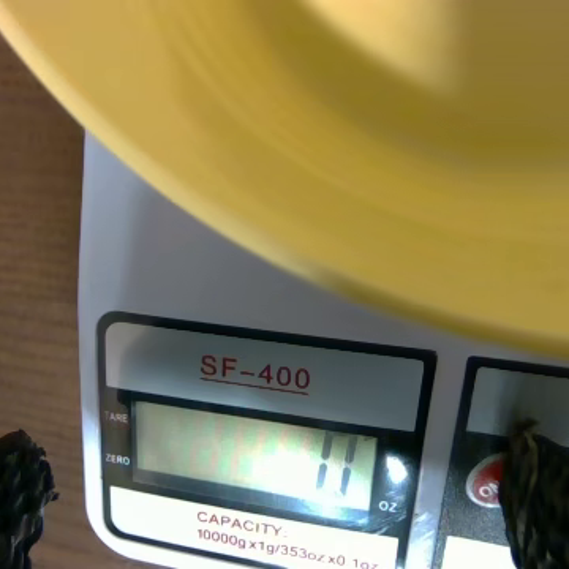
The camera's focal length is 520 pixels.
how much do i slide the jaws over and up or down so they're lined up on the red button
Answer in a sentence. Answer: You point straight at the red button after moving 4.2 centimeters to the right and 0.6 centimeters down.
